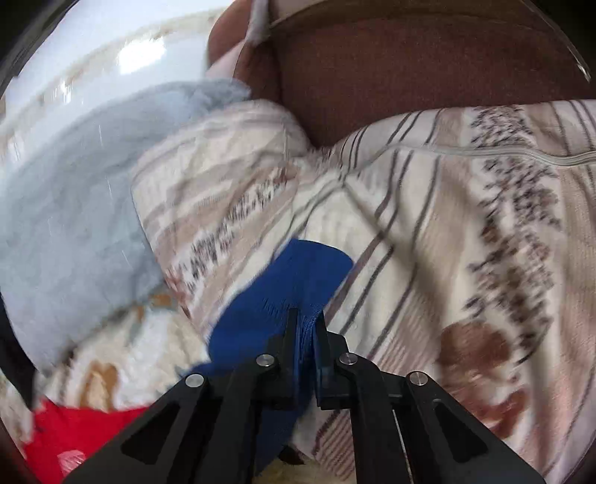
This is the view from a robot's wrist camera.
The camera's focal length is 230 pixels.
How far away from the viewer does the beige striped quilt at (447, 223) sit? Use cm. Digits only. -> 9.7
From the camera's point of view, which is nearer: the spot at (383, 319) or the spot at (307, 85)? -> spot at (383, 319)
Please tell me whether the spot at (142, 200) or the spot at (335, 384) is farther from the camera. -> spot at (142, 200)
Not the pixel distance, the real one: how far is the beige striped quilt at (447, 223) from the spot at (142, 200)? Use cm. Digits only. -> 28.8
